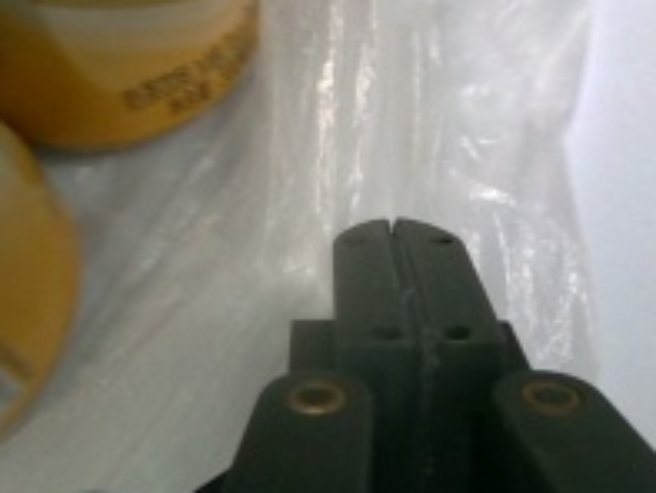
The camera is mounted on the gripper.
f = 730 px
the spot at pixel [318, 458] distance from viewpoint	0.064 m
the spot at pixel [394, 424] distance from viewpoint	0.083 m
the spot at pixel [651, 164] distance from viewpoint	0.149 m
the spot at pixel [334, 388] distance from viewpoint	0.073 m
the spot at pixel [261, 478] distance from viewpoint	0.062 m
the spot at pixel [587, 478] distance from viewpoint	0.062 m
